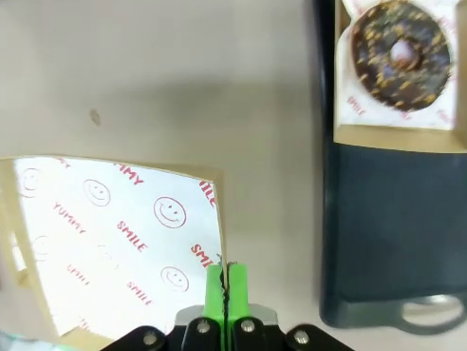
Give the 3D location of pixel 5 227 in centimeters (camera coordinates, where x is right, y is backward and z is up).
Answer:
(-31.4, -39.8, -6.9)

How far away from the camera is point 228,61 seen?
296 mm

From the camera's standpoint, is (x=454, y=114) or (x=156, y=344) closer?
(x=156, y=344)

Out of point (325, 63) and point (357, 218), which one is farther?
point (357, 218)

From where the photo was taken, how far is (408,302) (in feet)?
1.138

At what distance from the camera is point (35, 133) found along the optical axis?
0.345m

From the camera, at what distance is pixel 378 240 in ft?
1.079

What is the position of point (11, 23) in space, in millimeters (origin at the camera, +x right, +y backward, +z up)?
(-247, -306, 175)

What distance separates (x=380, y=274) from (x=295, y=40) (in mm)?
255

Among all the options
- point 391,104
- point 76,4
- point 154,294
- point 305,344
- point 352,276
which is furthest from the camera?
point 352,276

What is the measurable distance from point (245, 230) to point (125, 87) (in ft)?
0.608

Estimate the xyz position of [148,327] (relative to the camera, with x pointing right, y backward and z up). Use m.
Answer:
(-0.026, -0.097, -0.047)

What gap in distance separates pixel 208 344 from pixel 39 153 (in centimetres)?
34.7

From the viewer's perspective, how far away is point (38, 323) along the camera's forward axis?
45.7 centimetres

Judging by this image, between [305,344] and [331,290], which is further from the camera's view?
[331,290]

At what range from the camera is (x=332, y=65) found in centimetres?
26.4

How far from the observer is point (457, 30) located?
24.3cm

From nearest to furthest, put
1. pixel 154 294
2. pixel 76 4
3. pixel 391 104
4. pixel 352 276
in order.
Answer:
pixel 154 294 < pixel 391 104 < pixel 76 4 < pixel 352 276

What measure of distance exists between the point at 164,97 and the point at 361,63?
0.177 metres

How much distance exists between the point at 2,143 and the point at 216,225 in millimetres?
351

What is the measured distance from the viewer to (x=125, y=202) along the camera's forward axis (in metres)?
0.150

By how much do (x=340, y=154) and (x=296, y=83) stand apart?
0.075 m

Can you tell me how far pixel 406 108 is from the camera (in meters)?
0.253
